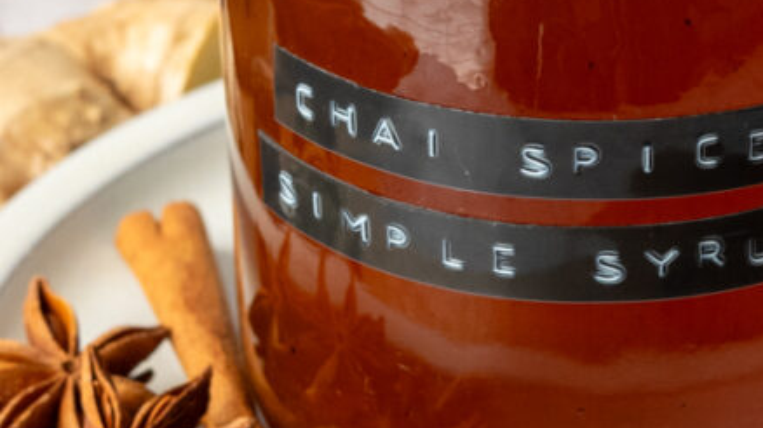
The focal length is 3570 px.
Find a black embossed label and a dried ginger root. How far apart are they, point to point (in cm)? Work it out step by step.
Black embossed label: at (556, 247), depth ≈ 34.7 cm
Dried ginger root: at (148, 46), depth ≈ 46.7 cm
Difference in the image plane ≈ 5.6 cm
Depth difference = 46.7 − 34.7 = 12.0 cm
Distance = √(difference in the image plane² + depth difference²) = √(5.6² + 12.0²) = 13.2 cm
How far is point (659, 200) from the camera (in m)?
0.34
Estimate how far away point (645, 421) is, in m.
0.36
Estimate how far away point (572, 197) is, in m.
0.34
